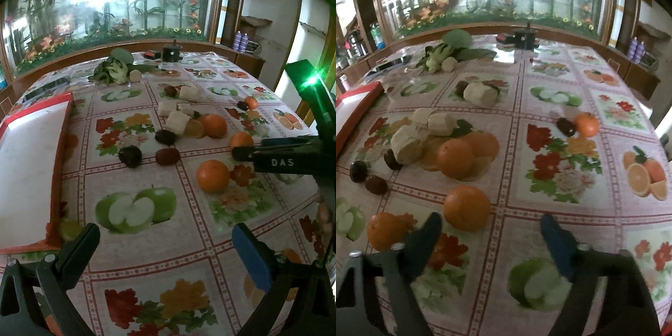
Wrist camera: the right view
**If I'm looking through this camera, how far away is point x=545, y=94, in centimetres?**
Looks like 22.3 centimetres.

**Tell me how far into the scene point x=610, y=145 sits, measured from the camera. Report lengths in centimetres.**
Approximately 17.1 centimetres.

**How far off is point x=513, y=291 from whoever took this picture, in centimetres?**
9.7 centimetres or so.

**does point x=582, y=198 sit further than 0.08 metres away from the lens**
Yes

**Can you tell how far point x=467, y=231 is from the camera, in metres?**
Its depth is about 0.110 metres.

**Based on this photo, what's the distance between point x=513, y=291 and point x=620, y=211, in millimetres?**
I get 127 millimetres.

